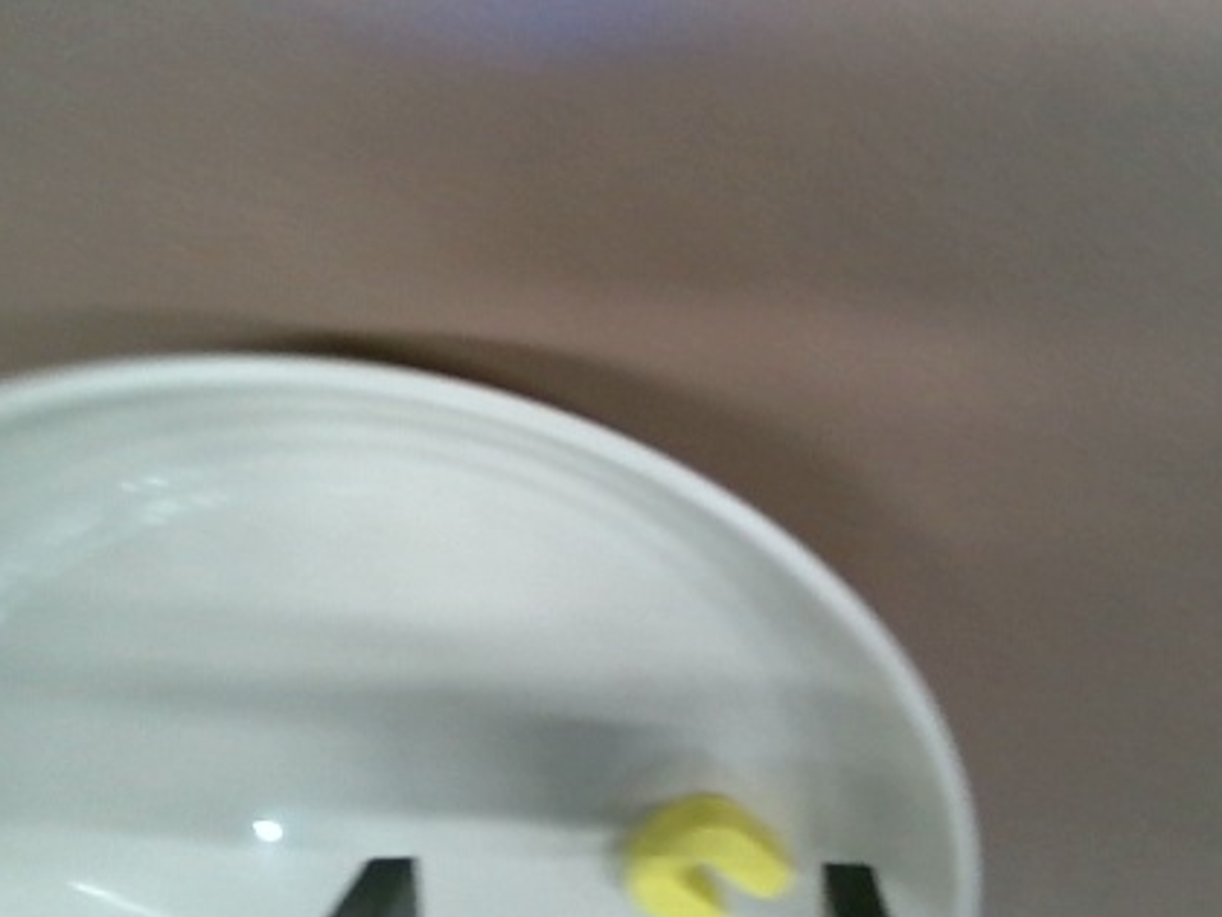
Determine the physical width of the small yellow letter. -> 2.6 centimetres.
How far off is the small yellow letter from whoever took this picture? -> 19.7 centimetres.
